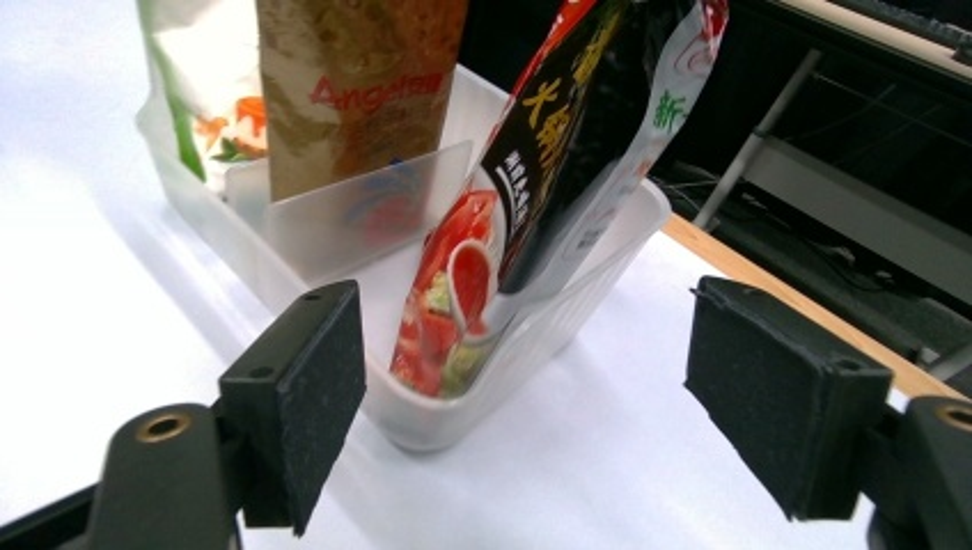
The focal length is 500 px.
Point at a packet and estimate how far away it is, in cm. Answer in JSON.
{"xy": [358, 56], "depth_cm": 19.0}
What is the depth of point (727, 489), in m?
0.232
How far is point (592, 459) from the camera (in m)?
0.224
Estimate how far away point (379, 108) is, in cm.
21.2
